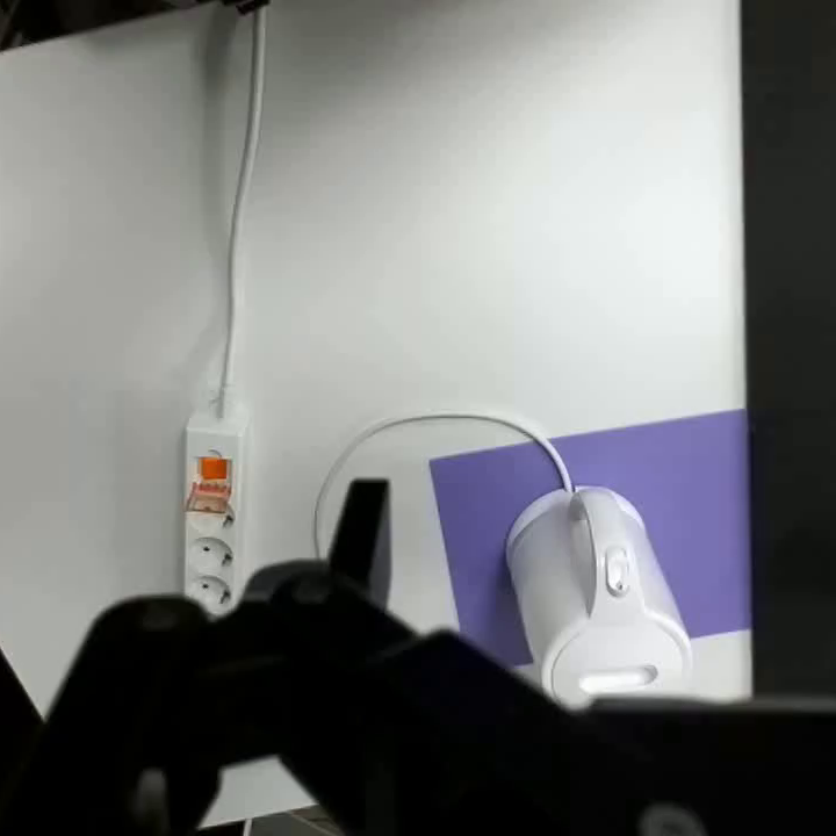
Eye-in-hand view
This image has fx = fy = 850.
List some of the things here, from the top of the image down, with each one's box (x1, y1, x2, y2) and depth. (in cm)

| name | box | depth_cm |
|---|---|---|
| white power strip | [183, 404, 251, 615] | 71.0 |
| purple paper sheet | [430, 411, 750, 665] | 79.8 |
| white electric kettle | [506, 488, 692, 706] | 63.8 |

